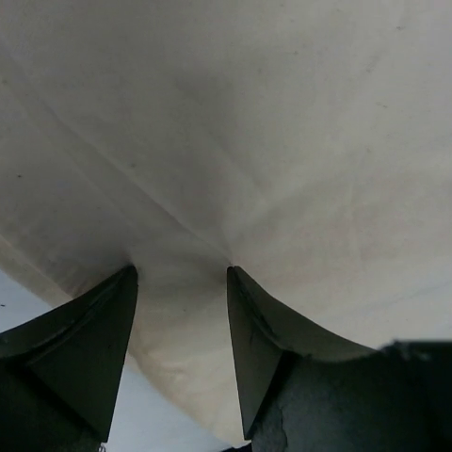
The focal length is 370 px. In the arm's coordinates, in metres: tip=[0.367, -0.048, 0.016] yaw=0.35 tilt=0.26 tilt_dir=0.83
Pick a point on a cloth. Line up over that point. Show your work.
Cloth: at (268, 113)
Spot straight below the gripper: (177, 270)
Offset right in the picture ≈ 0.030 m
Offset up in the picture ≈ 0.065 m
Picture right, in the arm's axes = (cos(yaw), sin(yaw)) = (cos(0.35), sin(0.35)) = (0.939, 0.343)
Picture up, in the arm's axes = (-sin(yaw), cos(yaw)) = (-0.343, 0.939)
Move = offset right × picture right + offset up × picture up = 0.030 × (0.939, 0.343) + 0.065 × (-0.343, 0.939) = (0.006, 0.071) m
Goal = tip + move = (0.367, -0.048) + (0.006, 0.071) = (0.373, 0.023) m
Length of the move = √(0.006² + 0.071²) = 0.071 m
Lined up already (within 0.02 m)? 0.071 ≥ 0.02, so no
